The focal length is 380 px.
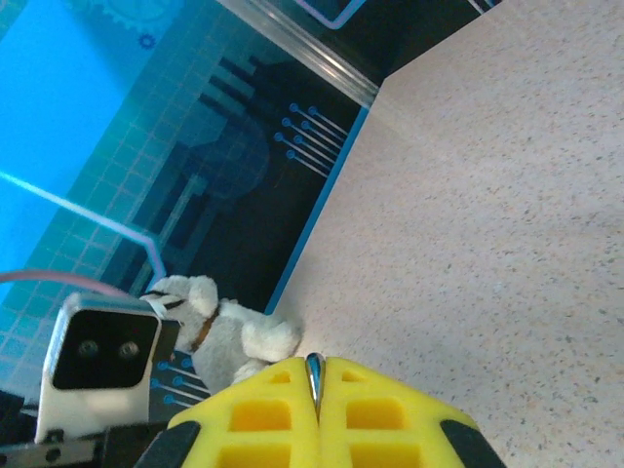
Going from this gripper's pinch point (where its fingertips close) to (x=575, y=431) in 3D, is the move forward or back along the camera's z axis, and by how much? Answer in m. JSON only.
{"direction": "forward", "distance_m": 0.125}

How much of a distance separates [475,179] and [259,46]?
58.0 centimetres

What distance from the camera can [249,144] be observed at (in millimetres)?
776

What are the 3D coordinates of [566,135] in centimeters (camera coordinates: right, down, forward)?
(21.8, -8.9, 32.5)

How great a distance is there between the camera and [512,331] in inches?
11.10

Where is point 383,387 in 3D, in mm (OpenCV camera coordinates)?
(14, 30, 75)

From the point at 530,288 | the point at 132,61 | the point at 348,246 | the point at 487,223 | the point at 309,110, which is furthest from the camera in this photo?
the point at 309,110

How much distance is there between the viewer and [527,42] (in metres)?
0.435

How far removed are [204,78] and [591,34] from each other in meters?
0.622

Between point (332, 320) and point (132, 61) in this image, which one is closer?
point (332, 320)

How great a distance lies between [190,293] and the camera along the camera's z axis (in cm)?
54.1

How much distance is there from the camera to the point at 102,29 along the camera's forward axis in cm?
67.1

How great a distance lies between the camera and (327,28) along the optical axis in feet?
2.463

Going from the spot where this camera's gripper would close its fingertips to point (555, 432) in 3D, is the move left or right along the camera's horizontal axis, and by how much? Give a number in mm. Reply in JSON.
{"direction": "right", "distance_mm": 144}

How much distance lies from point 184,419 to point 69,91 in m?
0.764

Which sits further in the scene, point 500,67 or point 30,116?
point 30,116

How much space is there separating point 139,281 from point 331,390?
0.700m

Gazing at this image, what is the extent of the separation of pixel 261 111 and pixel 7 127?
0.435 m

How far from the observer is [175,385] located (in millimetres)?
715

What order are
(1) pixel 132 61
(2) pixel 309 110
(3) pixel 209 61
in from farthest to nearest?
(2) pixel 309 110
(3) pixel 209 61
(1) pixel 132 61

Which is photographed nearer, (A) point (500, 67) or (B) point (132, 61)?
(A) point (500, 67)

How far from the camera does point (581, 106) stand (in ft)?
1.070

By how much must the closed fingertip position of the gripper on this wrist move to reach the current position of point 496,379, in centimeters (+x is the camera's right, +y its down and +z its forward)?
(13.1, 6.8, 18.1)

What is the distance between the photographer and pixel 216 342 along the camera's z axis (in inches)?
21.30

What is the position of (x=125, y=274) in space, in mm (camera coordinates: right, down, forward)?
(-339, 66, 685)

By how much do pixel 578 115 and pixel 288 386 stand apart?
365 millimetres

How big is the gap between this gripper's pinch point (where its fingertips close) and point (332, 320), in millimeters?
427
